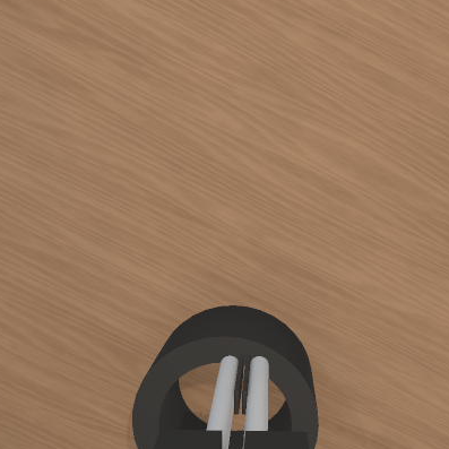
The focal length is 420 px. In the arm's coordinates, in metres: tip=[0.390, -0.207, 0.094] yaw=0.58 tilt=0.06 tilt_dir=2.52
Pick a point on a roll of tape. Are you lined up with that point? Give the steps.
Roll of tape: at (212, 345)
Spot straight below the gripper: (258, 283)
Offset right in the picture ≈ -0.023 m
Offset up in the picture ≈ -0.021 m
Picture right, in the arm's axes = (cos(yaw), sin(yaw)) = (cos(0.58), sin(0.58)) = (0.836, 0.548)
Picture up, in the arm's axes = (-sin(yaw), cos(yaw)) = (-0.548, 0.836)
Move = offset right × picture right + offset up × picture up = -0.023 × (0.836, 0.548) + (-0.021) × (-0.548, 0.836) = (-0.008, -0.030) m
Goal = tip + move = (0.390, -0.207) + (-0.008, -0.030) = (0.382, -0.237) m
Distance to move = √((-0.008)² + (-0.030)²) = 0.031 m
Lined up (within 0.02 m)? 0.031 ≥ 0.02, so no
